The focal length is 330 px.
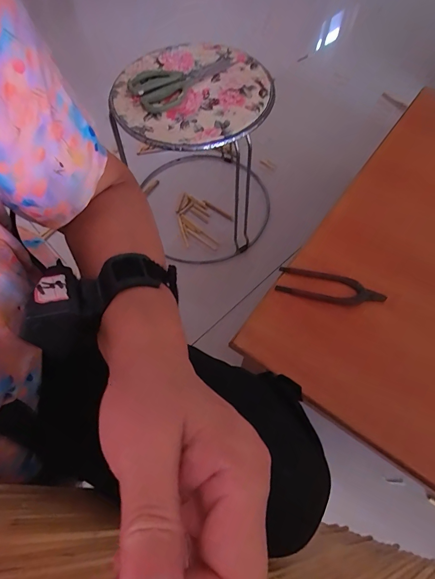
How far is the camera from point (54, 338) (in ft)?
0.672

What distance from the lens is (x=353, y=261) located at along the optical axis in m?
0.553

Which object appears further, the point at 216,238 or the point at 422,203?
the point at 216,238

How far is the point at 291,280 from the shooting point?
502mm

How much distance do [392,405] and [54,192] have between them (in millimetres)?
443

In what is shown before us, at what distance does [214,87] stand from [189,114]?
8.5 cm

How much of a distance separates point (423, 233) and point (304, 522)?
45.9cm

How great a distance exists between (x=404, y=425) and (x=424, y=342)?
0.115 metres

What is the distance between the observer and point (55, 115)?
0.714 ft

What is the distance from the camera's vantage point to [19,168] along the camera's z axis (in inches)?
8.54

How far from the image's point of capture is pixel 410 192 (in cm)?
55.7

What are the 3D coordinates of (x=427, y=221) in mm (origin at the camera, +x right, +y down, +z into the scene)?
(331, -107, 527)

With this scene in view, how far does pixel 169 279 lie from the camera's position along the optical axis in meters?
0.236

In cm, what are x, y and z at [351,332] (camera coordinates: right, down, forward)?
(18.4, 6.0, 45.9)

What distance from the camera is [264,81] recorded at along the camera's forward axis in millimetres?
599

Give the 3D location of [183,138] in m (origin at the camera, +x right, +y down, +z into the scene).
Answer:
(-0.054, -0.244, 0.540)

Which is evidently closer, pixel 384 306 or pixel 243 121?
pixel 384 306

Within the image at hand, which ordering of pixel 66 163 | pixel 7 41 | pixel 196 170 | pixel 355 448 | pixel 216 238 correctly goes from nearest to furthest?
pixel 7 41 → pixel 66 163 → pixel 355 448 → pixel 216 238 → pixel 196 170

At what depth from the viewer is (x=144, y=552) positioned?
0.104 meters

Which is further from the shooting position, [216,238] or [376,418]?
[216,238]

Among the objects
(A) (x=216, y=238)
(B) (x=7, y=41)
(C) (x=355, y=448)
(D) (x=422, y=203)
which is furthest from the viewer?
(A) (x=216, y=238)

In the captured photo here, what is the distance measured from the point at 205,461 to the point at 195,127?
0.545 m

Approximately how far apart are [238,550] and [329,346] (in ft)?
1.221
